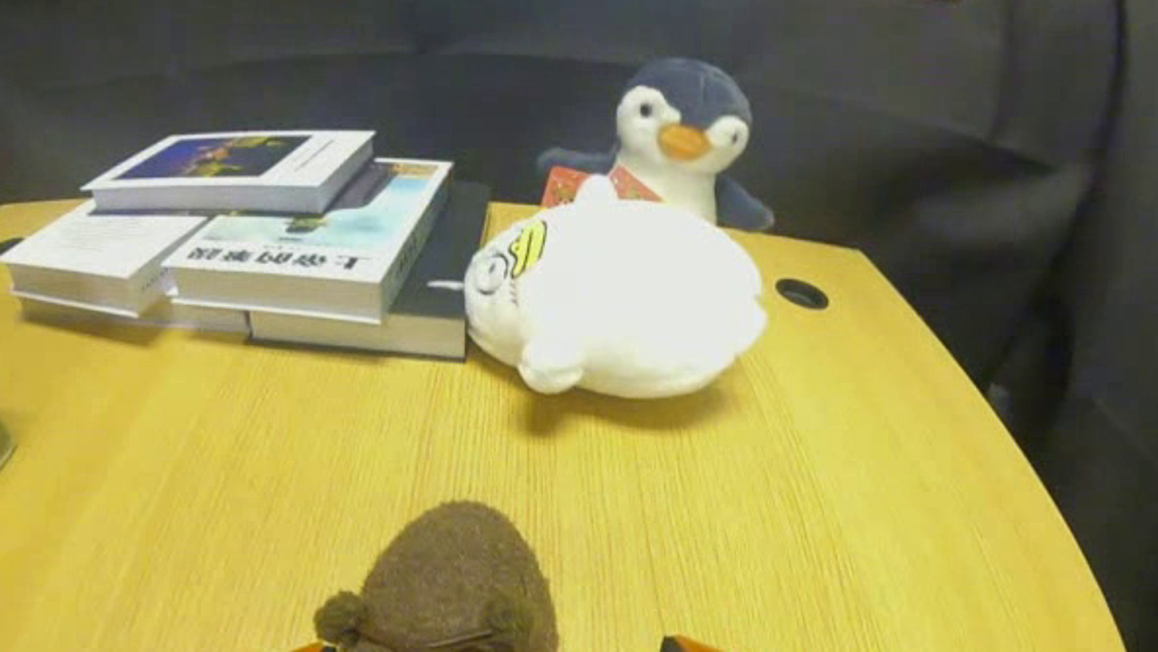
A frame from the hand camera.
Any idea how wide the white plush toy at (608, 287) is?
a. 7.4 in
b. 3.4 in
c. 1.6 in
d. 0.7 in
a. 7.4 in

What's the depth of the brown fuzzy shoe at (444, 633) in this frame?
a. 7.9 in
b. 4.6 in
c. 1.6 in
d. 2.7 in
a. 7.9 in

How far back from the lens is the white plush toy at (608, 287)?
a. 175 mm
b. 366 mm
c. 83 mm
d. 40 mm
b. 366 mm

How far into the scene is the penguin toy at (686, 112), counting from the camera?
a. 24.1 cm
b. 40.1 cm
b. 40.1 cm

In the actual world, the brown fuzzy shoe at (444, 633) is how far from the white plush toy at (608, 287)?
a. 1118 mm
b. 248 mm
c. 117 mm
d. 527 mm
b. 248 mm

